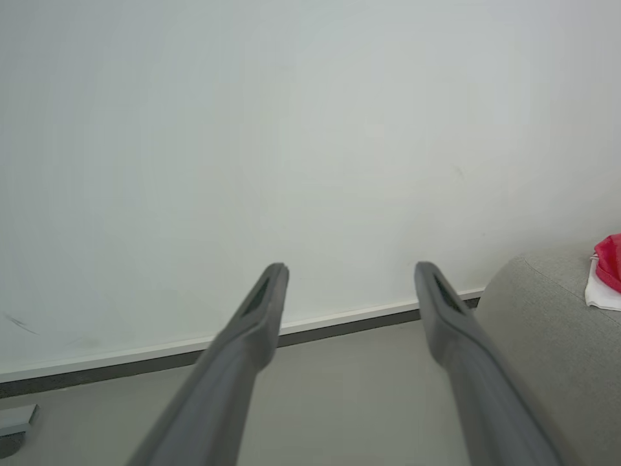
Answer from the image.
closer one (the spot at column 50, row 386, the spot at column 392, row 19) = spot at column 392, row 19
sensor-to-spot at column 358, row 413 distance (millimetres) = 617
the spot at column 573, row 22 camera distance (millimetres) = 606
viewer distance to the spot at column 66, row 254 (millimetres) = 579
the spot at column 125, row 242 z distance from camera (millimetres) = 594
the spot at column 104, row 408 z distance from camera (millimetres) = 636
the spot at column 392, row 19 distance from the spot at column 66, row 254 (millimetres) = 697
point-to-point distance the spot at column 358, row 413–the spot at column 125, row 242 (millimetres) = 554
